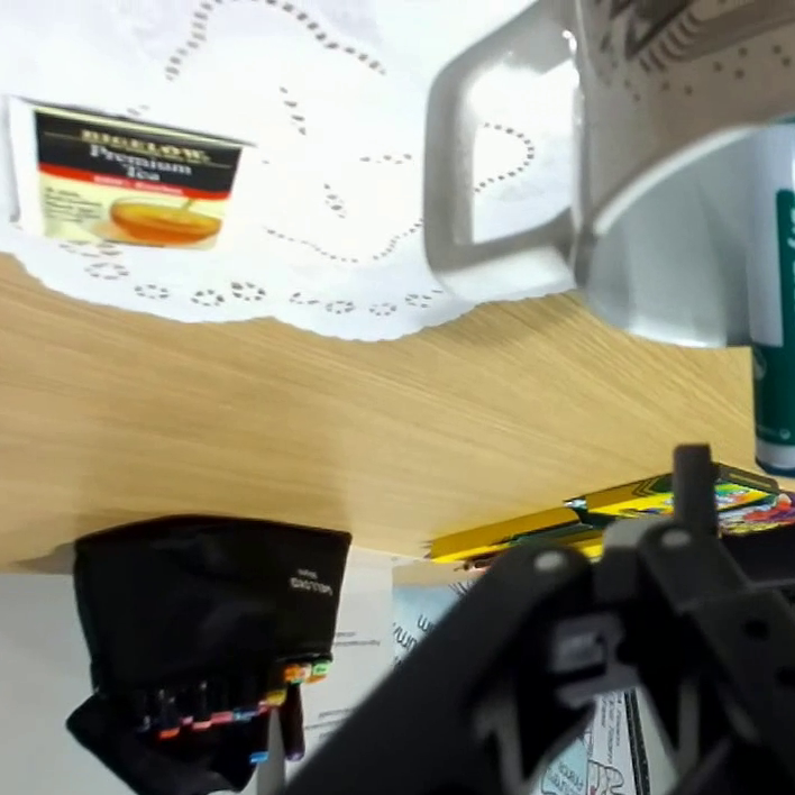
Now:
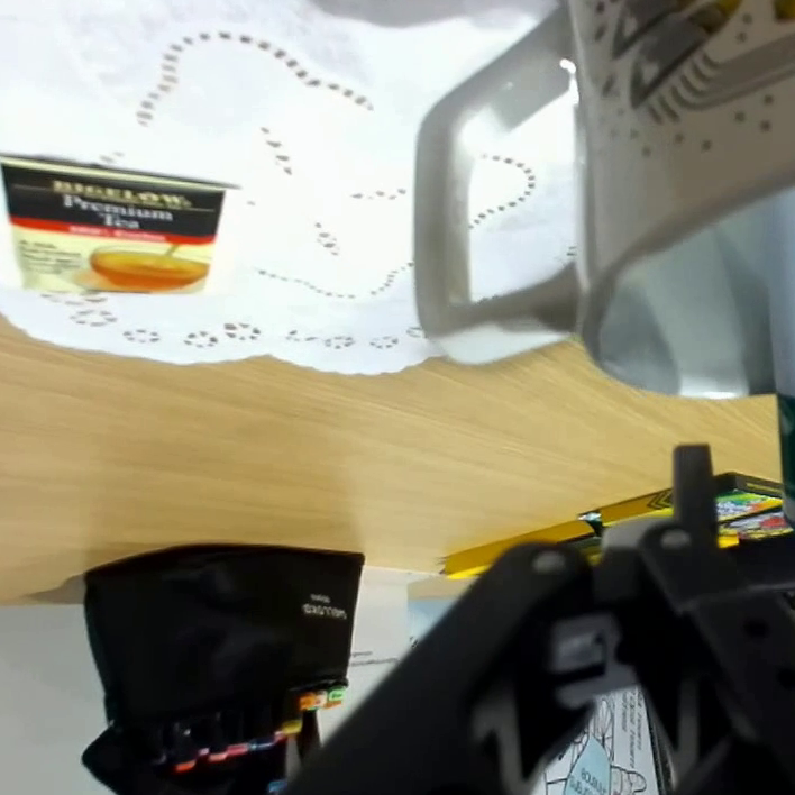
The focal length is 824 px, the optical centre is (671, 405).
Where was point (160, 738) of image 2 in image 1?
[144, 705]
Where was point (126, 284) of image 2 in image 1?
[142, 237]
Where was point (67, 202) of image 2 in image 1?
[94, 152]
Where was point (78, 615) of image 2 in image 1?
[67, 585]
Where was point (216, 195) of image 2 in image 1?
[233, 152]
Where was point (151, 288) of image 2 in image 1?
[165, 242]
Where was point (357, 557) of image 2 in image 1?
[344, 536]
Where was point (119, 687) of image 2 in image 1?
[105, 654]
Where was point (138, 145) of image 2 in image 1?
[164, 99]
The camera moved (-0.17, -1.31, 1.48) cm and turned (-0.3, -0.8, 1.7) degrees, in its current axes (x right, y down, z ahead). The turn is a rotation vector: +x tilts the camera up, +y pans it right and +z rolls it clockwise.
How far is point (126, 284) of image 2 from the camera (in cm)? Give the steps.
Match in image 1: (142, 237)
Lens distortion: small
With the camera's turn undone = (142, 237) rotated by (0.3, 0.8, -1.7) degrees = (153, 249)
Disparity in y = 249 − 284 = -35 px
Pixels from centre = 249 − 405 = -156 px
Depth = (focal length × move down − pixels from centre × move ahead) / disparity = (824 × (-1.31) − (-156) × 1.48) / (-35) = (-1079.44 − (-230.88)) / (-35) = -848.56 / (-35) = 24.2 cm
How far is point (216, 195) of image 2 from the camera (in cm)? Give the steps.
Match in image 1: (233, 152)
Lens distortion: small
With the camera's turn undone = (233, 152) rotated by (0.3, 0.8, -1.7) degrees = (240, 162)
Disparity in y = 162 − 195 = -33 px
Pixels from centre = 162 − 405 = -243 px
Depth = (focal length × move down − pixels from centre × move ahead) / disparity = (824 × (-1.31) − (-243) × 1.48) / (-33) = (-1079.44 − (-359.64)) / (-33) = -719.8 / (-33) = 21.8 cm
